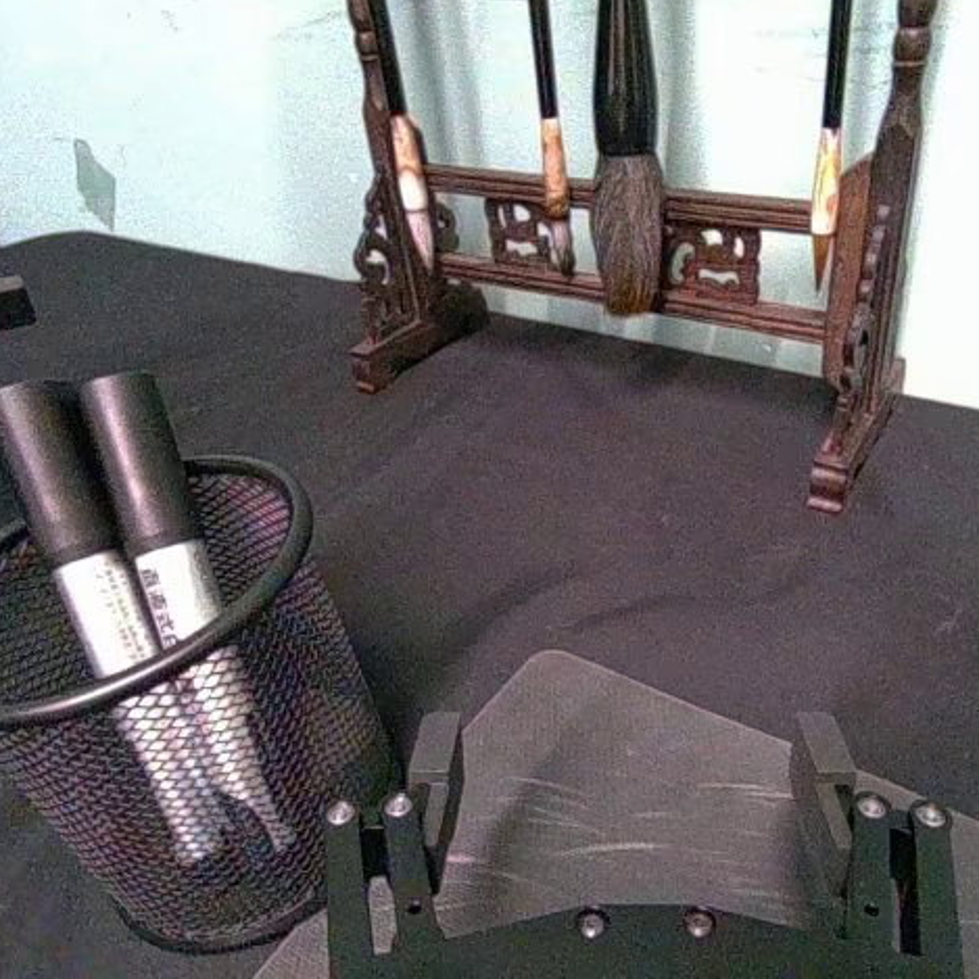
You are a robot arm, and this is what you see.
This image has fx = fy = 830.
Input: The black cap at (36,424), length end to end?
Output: About 43 millimeters.
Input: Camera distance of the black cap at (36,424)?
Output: The black cap at (36,424) sits about 192 millimeters away.
